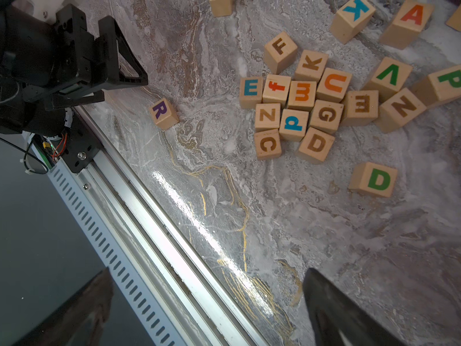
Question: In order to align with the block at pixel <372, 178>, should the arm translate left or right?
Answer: right

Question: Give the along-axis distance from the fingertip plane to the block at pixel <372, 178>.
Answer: 12.2 cm

